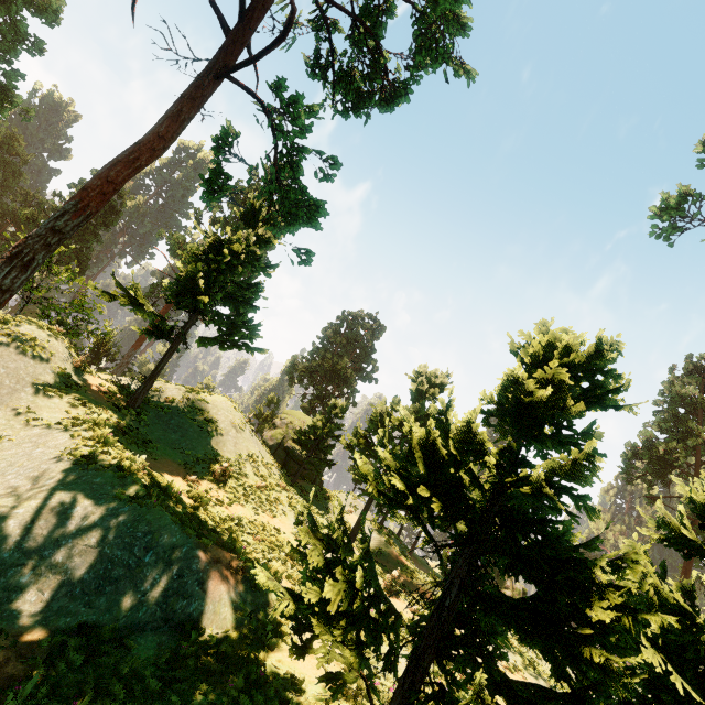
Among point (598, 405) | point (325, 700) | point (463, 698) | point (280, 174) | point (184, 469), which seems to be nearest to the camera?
point (598, 405)

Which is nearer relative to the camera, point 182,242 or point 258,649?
point 258,649

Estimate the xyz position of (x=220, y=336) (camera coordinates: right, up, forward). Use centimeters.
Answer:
(-607, 74, 1625)

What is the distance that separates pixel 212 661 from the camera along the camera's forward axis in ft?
21.8

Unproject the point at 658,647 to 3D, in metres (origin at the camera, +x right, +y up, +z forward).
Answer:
(3.35, -3.23, 3.86)

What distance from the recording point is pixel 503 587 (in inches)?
1353

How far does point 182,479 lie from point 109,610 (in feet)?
21.6

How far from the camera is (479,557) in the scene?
325 centimetres

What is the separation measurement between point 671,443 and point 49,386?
144ft

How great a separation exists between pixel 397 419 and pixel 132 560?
13437 millimetres

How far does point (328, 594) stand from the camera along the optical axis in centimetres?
271

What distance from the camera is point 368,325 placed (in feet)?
150

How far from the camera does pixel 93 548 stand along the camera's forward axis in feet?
25.0

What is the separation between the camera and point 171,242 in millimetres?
38844

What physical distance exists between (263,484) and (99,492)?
834 centimetres

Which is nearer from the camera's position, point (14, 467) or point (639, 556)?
point (639, 556)

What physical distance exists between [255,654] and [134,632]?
2378 millimetres

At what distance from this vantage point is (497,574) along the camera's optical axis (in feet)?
116

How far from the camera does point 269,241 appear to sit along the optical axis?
1647 cm

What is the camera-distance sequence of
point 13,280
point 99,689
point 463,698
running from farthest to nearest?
point 13,280, point 463,698, point 99,689

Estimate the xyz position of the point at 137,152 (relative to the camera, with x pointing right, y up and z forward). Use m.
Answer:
(-5.58, 5.18, 9.14)

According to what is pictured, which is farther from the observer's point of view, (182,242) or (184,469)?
(182,242)

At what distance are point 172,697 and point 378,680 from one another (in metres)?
4.10
